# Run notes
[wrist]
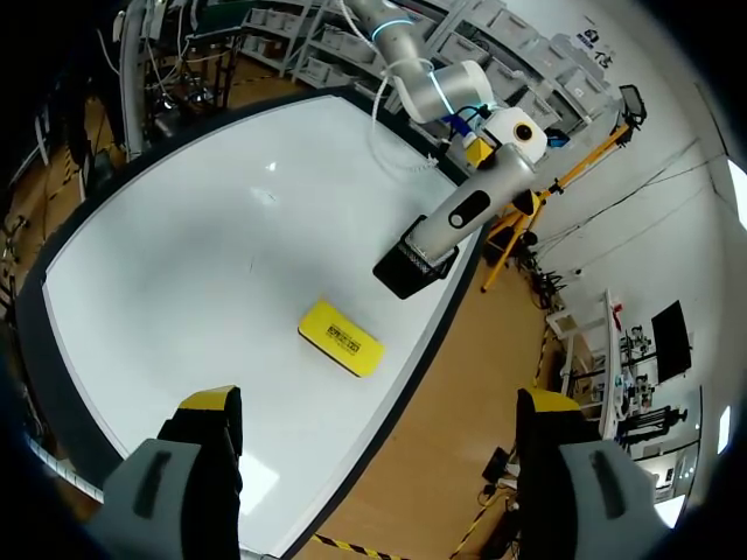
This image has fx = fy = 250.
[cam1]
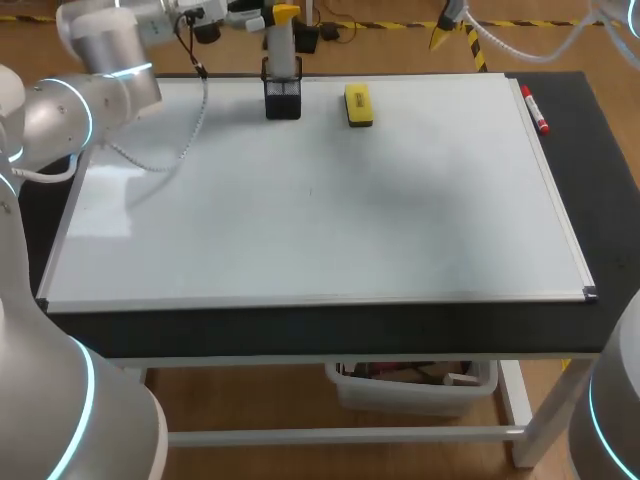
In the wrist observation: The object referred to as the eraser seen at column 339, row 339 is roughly 11.2 cm long.
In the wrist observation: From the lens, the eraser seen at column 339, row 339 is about 29.6 cm away.
